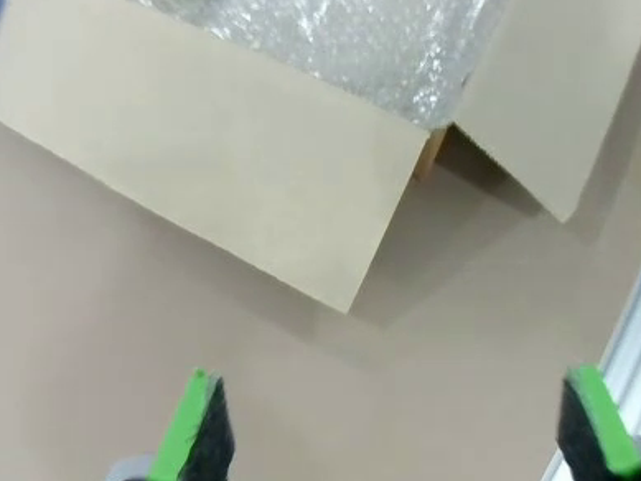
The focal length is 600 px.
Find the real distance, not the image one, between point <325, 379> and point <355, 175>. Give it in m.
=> Just about 0.143 m.
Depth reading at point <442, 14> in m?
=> Approximately 0.427 m.
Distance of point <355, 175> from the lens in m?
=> Somewhere near 0.354 m.
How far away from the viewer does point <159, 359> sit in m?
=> About 0.415 m from the camera.
